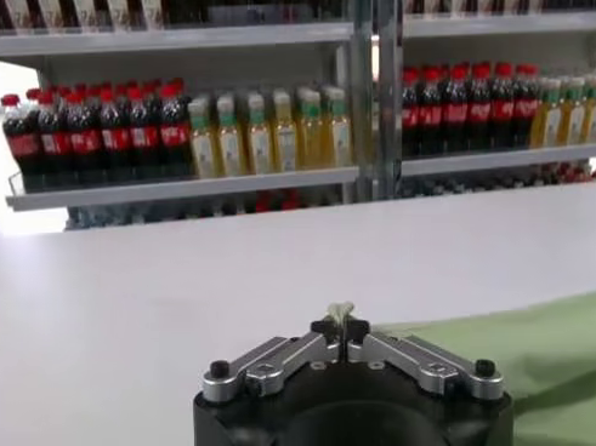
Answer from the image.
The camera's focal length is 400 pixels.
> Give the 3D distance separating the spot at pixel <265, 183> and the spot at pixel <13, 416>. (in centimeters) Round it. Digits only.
86
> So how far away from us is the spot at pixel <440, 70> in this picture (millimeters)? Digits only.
1068
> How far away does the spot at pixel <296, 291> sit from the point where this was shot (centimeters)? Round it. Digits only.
35
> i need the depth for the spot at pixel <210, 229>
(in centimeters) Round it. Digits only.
50
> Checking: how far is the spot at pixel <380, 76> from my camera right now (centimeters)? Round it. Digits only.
92
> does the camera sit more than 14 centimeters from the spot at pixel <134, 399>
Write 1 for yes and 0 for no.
1
